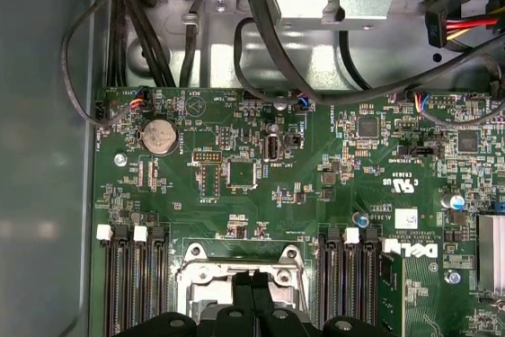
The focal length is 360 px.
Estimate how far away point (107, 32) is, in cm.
22.7
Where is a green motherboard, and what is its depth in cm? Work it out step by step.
Pixel: (382, 197)
Opposite edges: (93, 215), (492, 227)
Size in the image = sqrt((492 - 93)^2 + (227 - 215)^2) = 399 px
True size: about 22.7 cm
Depth = focal length * true size / size in the image = 360 * 22.7 / 399 = 20.5 cm
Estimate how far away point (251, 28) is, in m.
0.23
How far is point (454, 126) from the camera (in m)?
0.20
